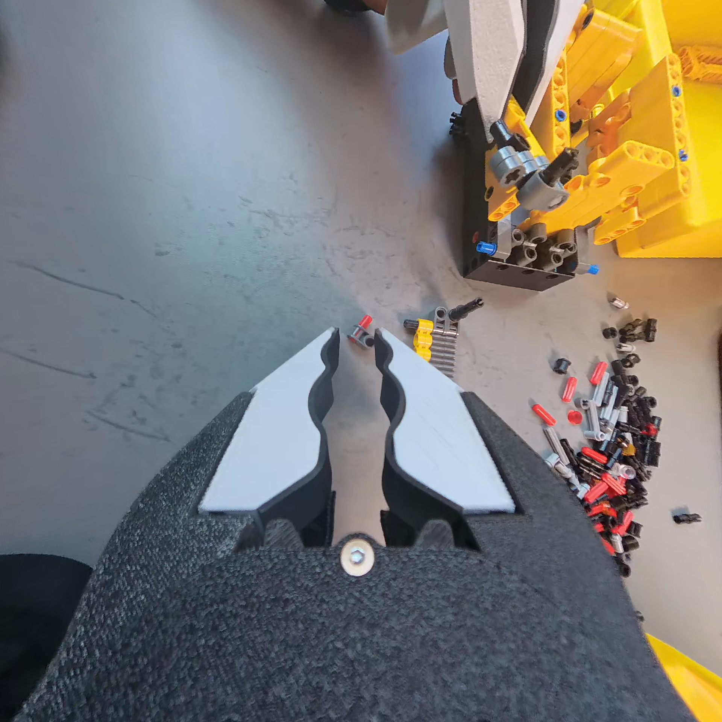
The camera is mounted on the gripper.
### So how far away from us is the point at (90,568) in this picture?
12.4 cm

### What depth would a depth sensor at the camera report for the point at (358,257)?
16.9 cm

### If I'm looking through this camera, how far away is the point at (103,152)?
14.5 cm

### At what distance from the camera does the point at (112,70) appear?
15.0 cm

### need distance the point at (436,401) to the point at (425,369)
1.7 cm

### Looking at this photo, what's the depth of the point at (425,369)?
10.5 cm

